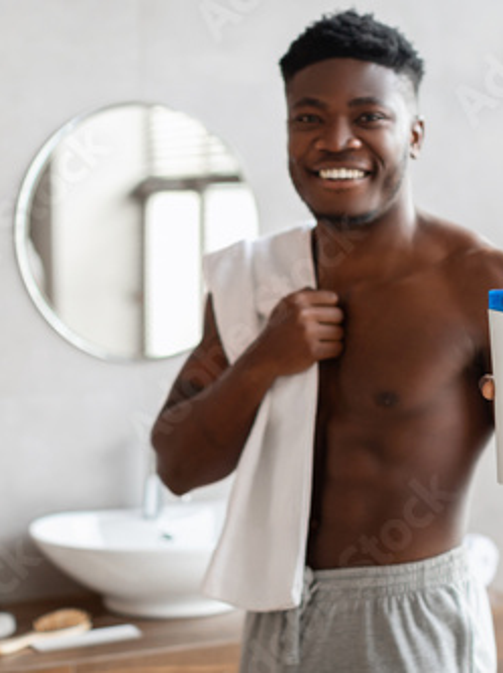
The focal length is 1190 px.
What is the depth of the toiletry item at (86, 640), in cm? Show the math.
Edge pixels: (30, 646), (140, 630)
Real span ≈ 21.7 cm
Span in pixels = √((140 − 30)² + (646 − 630)²) = 111 px
Distance from the camera = focal length × real span ÷ span in pixels = 1190 × 21.7 ÷ 111 = 232.6 cm
